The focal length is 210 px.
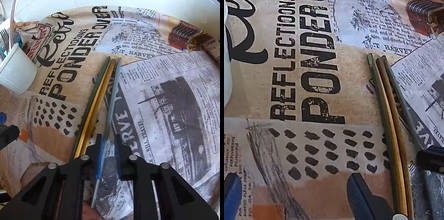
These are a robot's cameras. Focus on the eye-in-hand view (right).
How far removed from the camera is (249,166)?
154mm

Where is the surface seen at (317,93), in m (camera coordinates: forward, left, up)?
(0.206, 0.016, 0.016)

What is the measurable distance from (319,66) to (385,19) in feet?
0.56

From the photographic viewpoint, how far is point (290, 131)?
179 mm

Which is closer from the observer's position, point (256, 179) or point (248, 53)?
point (256, 179)

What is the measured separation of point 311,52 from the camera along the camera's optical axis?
0.23 metres

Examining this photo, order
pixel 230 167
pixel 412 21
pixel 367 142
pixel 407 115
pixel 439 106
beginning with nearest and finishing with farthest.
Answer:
1. pixel 230 167
2. pixel 367 142
3. pixel 407 115
4. pixel 439 106
5. pixel 412 21

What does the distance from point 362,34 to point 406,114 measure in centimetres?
12.2

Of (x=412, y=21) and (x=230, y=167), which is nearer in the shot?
(x=230, y=167)

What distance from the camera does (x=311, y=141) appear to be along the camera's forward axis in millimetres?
181

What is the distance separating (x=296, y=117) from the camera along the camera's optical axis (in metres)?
0.19

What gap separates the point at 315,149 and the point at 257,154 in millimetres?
49

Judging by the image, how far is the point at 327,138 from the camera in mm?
186

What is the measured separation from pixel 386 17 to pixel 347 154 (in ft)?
0.82

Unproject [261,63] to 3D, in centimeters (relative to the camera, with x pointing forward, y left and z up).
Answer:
(20.6, 7.4, 4.9)

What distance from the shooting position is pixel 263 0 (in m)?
0.26

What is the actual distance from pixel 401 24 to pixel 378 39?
83 millimetres

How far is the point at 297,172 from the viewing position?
0.537 ft

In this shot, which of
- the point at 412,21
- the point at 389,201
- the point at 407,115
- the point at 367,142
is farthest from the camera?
the point at 412,21

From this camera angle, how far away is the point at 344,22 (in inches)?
11.00

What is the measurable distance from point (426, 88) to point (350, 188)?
19.6cm

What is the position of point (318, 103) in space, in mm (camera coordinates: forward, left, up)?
(202, 14, 6)

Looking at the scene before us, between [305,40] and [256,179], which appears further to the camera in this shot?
[305,40]
